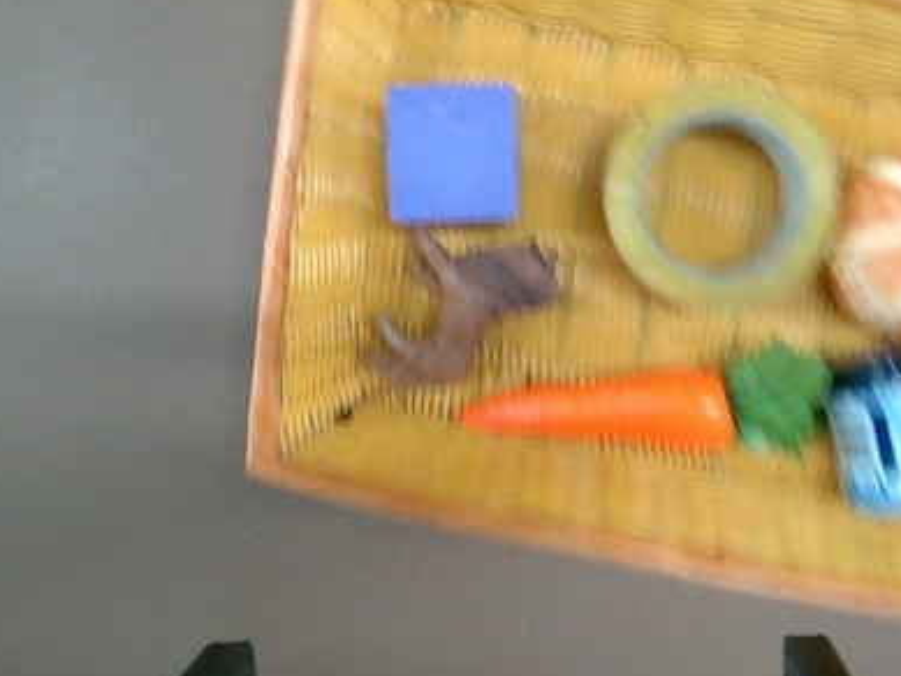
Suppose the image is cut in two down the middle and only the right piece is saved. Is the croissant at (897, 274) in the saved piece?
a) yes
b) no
a
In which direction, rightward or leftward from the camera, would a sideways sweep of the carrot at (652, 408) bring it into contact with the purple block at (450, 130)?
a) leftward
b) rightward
a
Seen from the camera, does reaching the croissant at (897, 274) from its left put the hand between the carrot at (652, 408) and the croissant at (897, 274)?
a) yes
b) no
a
